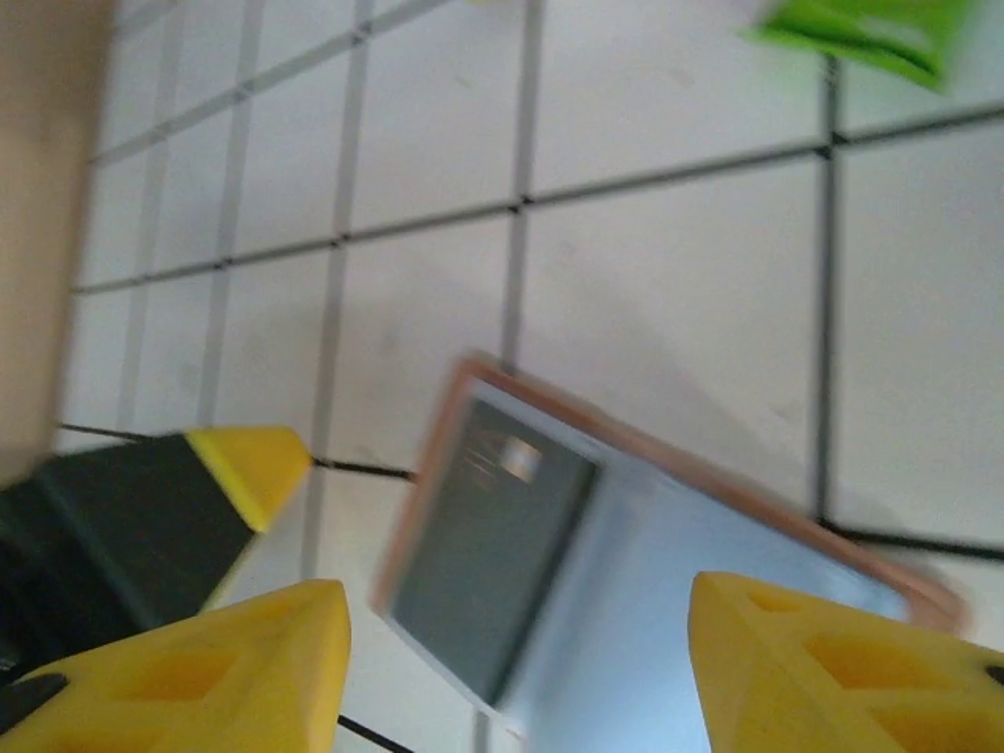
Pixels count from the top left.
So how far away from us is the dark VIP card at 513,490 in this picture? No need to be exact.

20 centimeters

